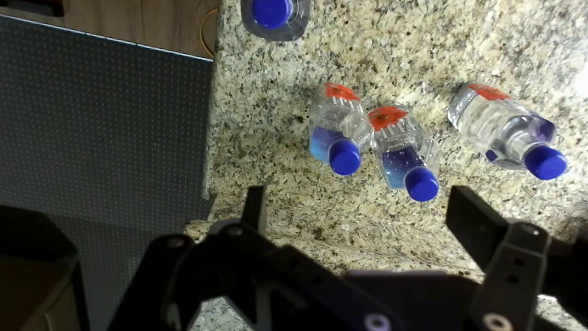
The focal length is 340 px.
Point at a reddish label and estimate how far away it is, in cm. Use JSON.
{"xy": [487, 91], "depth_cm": 42.4}
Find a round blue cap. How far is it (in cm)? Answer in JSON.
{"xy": [545, 162], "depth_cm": 32.1}
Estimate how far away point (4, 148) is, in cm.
150.7
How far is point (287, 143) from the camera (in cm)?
51.7
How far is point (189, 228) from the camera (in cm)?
46.5
